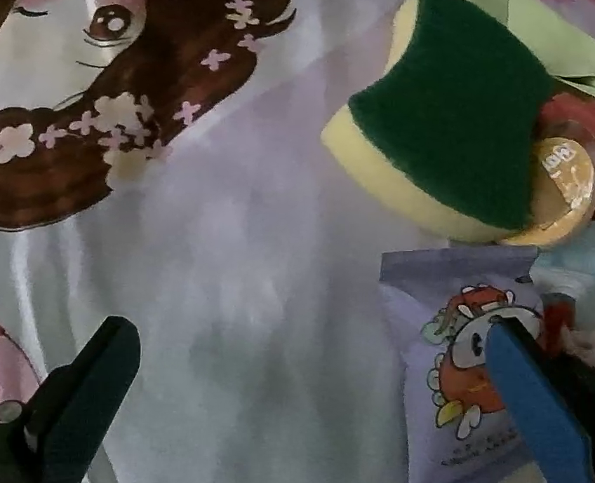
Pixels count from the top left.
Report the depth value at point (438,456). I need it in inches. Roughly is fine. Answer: 5
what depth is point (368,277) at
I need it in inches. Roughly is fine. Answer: 6
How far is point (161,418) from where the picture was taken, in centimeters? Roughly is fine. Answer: 12
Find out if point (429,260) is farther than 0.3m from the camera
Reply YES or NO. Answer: NO
